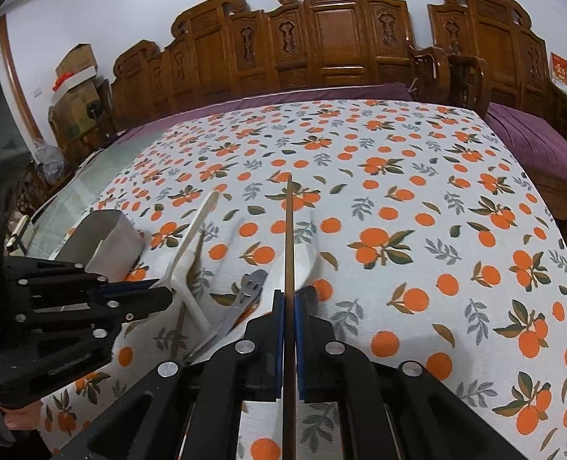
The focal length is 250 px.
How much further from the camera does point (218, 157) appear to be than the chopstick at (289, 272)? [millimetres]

From the camera, point (218, 157) is more distant than the chopstick at (289, 272) by 279 mm.

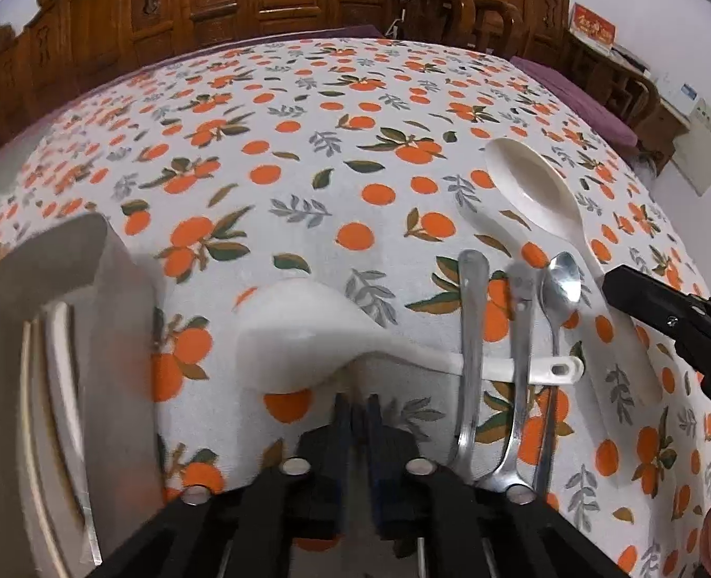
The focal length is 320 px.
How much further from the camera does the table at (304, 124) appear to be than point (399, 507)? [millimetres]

From the camera, the table at (304, 124) is more distant than point (399, 507) by 182 mm.

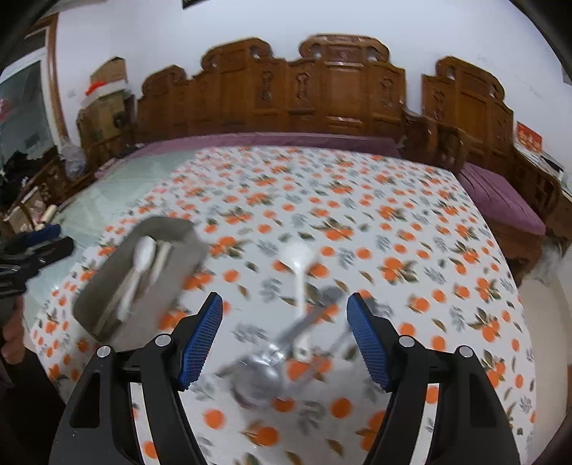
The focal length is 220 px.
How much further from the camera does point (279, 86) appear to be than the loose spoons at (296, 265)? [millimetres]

From the camera, point (279, 86) is more distant than the loose spoons at (296, 265) by 793 mm.

